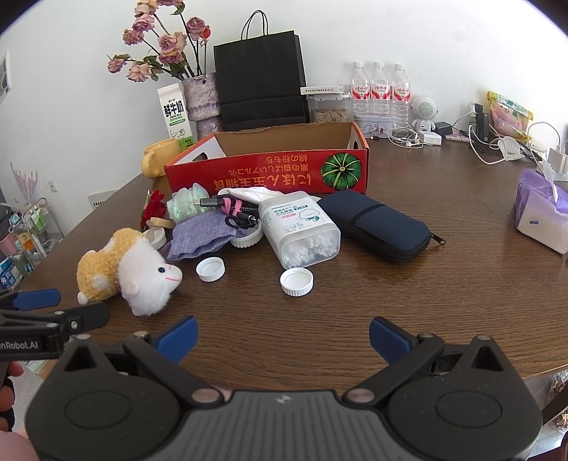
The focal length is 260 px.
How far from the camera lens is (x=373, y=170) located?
45.7 centimetres

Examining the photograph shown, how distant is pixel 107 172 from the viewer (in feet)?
3.422

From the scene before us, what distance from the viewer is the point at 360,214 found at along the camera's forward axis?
28.0cm

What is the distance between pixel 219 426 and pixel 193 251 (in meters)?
0.258

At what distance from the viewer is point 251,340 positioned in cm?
20.6

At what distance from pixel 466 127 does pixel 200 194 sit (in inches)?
33.13

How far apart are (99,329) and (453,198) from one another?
1.696ft

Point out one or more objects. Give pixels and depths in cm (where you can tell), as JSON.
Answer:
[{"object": "clear cotton swab box", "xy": [302, 231]}, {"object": "dark blue zip pouch", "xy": [376, 223], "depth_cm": 26.3}, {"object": "purple cloth", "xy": [202, 233], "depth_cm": 28.7}]

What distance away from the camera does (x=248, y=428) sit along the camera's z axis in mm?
45

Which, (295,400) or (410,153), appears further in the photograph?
(410,153)

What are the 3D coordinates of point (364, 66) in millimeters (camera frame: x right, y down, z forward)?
(241, -569, 614)

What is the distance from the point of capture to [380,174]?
1.438 feet

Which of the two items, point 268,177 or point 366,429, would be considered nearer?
point 366,429

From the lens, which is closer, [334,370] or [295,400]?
[295,400]

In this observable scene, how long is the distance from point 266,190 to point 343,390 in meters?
0.238

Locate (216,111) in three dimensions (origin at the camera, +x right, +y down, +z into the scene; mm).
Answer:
(-209, -447, 711)

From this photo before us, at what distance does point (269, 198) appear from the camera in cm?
29.6

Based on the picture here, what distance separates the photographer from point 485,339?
71 mm
